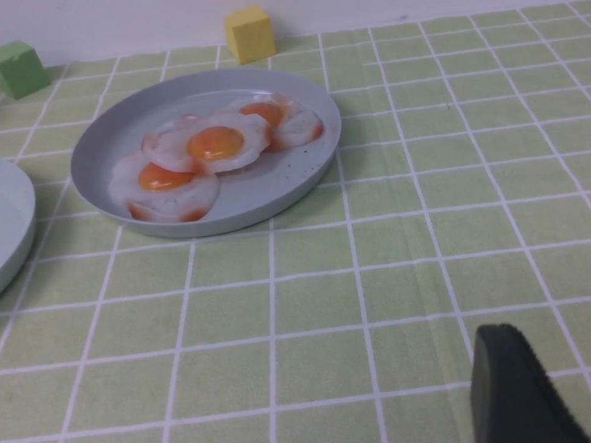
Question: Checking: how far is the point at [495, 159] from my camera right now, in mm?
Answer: around 373 millimeters

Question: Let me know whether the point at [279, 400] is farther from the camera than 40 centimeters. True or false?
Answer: false

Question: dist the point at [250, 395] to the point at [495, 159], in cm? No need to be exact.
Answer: around 23 centimeters

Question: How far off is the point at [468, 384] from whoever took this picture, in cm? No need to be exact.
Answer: around 25 centimeters

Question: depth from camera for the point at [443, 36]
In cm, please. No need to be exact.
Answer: around 51 centimeters

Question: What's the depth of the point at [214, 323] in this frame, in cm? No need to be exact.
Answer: around 30 centimeters

